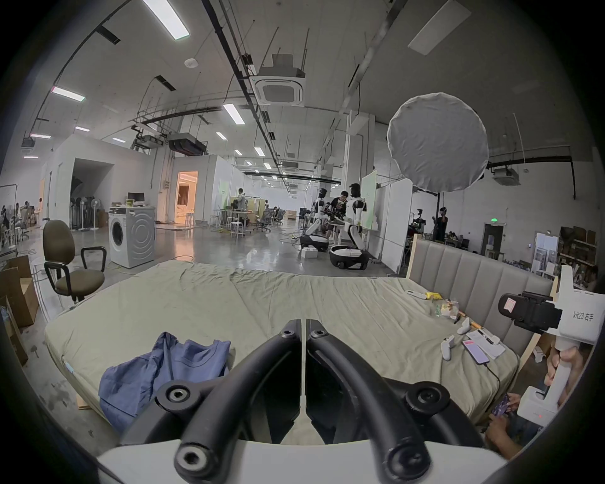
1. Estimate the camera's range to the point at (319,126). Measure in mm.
The point at (319,126) sits about 6658 mm away.
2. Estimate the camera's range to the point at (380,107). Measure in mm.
The point at (380,107) sits about 4703 mm away.
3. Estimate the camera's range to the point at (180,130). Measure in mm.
The point at (180,130) sits about 5317 mm away.
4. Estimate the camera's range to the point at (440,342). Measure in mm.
The point at (440,342) sits about 530 mm away.
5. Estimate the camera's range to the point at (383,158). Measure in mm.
The point at (383,158) sits about 6062 mm away.
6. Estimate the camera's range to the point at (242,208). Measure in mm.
The point at (242,208) sits about 6296 mm away.
